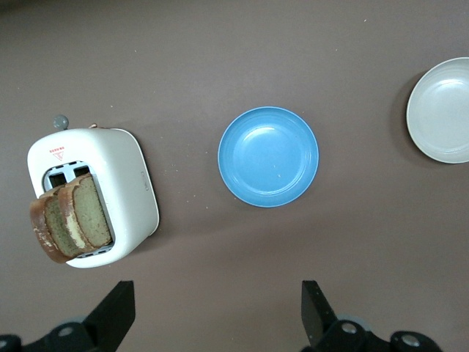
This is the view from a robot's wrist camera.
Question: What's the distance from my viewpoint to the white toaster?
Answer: 447 millimetres from the camera.

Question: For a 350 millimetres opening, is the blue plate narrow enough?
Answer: yep

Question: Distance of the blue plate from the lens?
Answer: 576 millimetres.

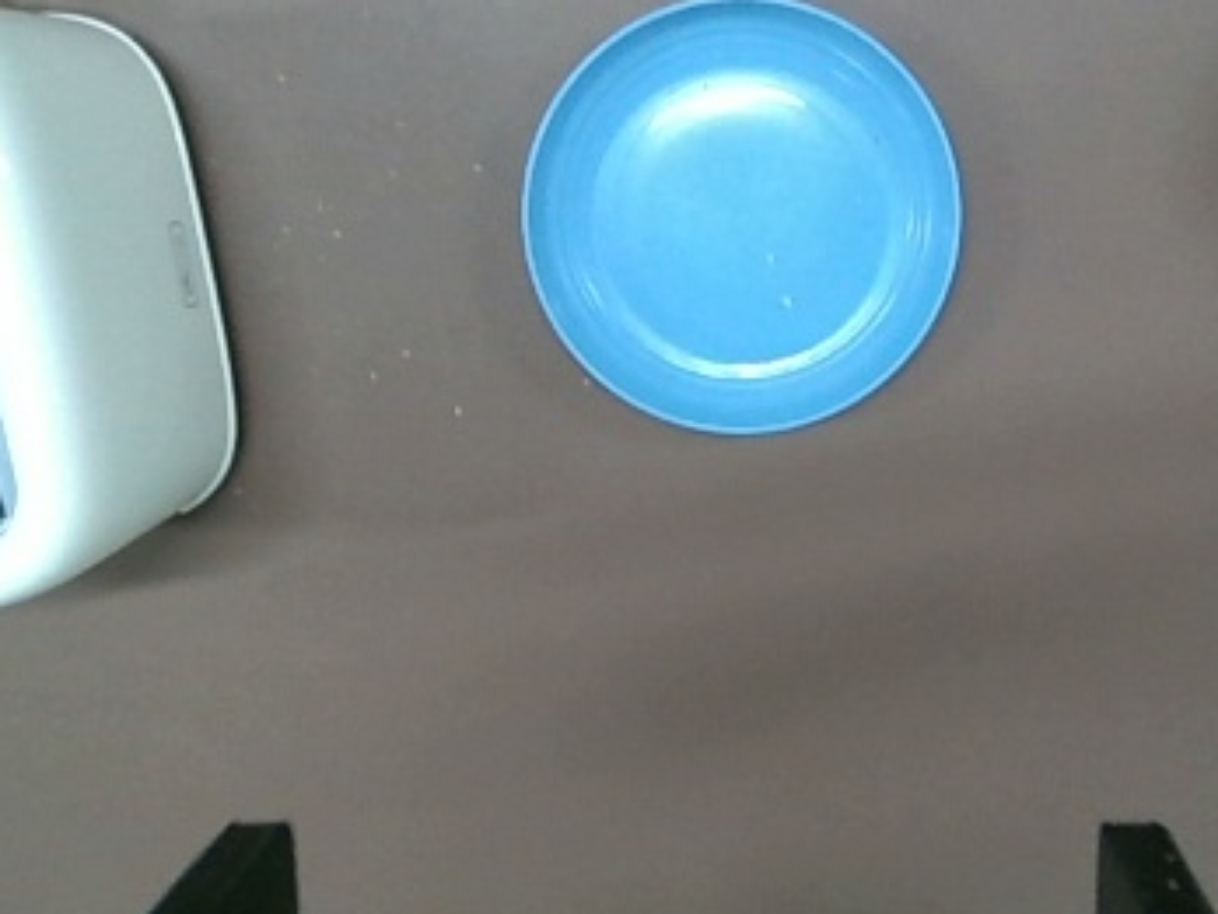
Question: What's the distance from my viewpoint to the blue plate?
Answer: 633 millimetres from the camera.

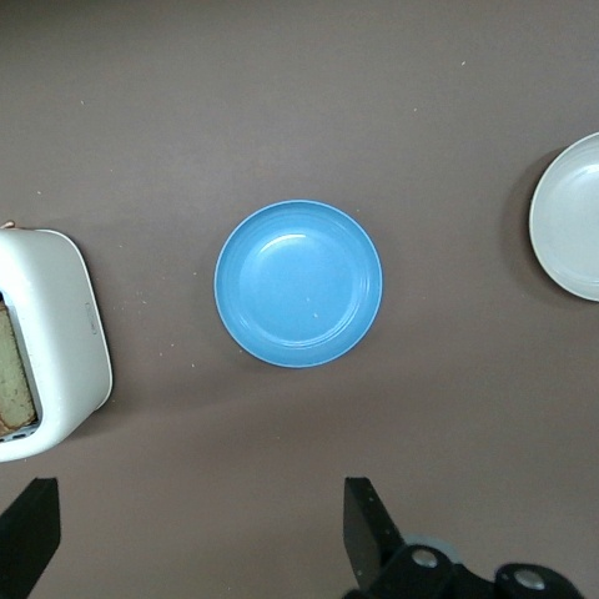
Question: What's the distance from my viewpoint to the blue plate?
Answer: 588 millimetres from the camera.

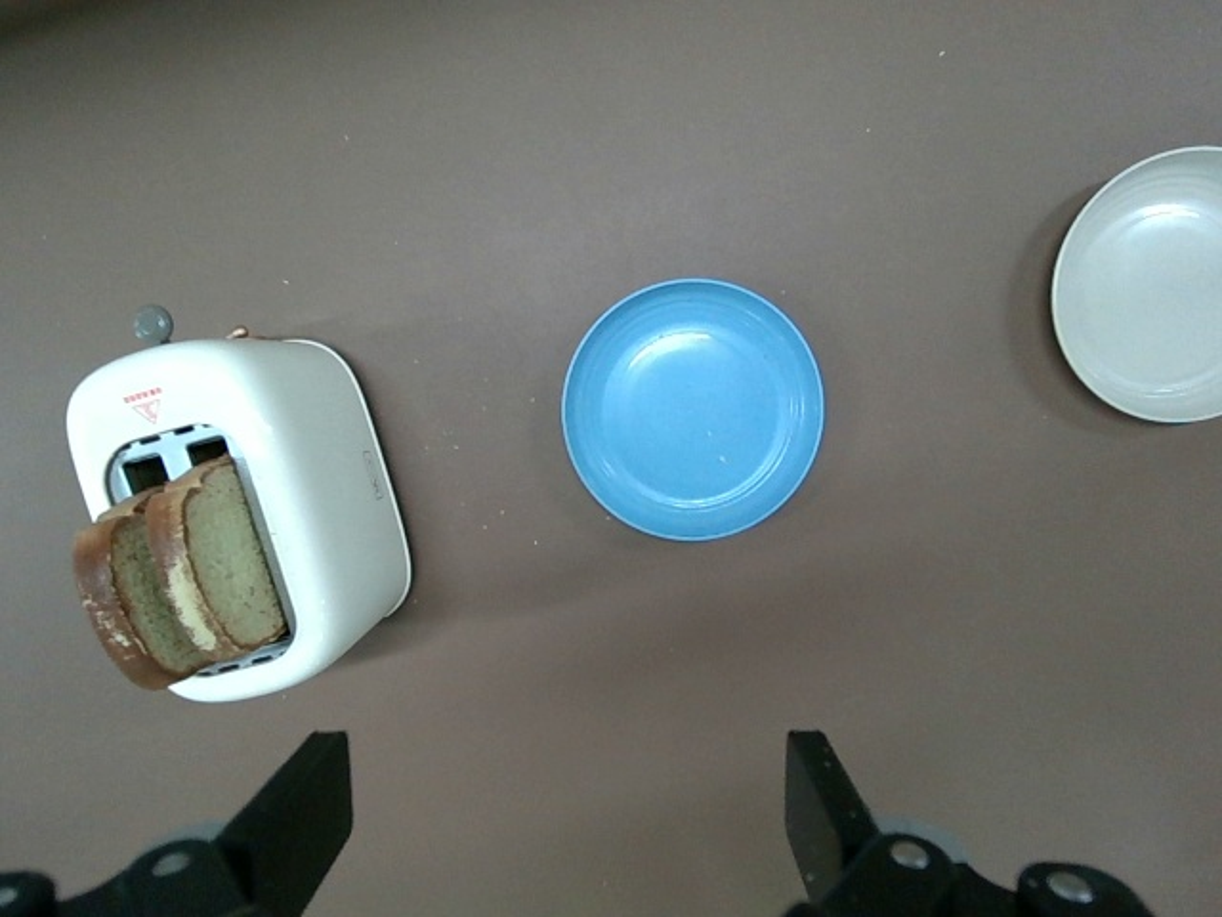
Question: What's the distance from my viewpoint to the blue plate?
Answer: 577 millimetres from the camera.

